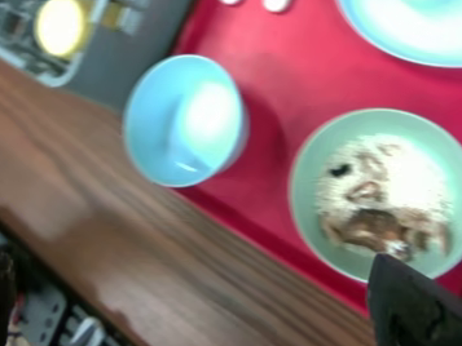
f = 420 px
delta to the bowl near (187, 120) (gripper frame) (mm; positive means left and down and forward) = 5, 104, 308
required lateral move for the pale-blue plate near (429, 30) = right
